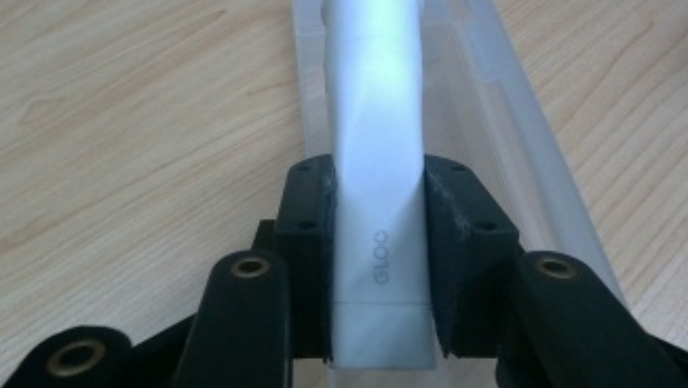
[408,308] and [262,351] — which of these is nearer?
[262,351]

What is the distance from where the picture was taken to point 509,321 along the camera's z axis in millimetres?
76

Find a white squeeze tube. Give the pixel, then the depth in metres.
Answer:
(372, 167), 0.101 metres

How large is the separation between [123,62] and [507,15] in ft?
0.645

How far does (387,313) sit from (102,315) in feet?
0.380

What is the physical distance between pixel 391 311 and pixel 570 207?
122 millimetres

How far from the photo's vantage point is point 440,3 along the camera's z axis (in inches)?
9.35

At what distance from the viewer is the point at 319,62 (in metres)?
0.217

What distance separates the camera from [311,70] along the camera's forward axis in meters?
0.215

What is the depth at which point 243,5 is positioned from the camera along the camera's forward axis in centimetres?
23.9

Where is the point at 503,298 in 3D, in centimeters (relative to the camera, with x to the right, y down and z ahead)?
(2.7, 1.8, 7.9)

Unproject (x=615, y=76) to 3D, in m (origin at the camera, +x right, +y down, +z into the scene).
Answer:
(0.129, -0.056, 0.217)

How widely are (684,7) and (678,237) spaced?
0.144m

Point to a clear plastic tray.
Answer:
(499, 108)

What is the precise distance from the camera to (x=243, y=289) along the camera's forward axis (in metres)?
0.067

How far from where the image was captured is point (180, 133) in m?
0.197

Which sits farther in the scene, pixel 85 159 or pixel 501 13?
pixel 501 13

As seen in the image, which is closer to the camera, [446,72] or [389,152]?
[389,152]

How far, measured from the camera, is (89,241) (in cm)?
17.2
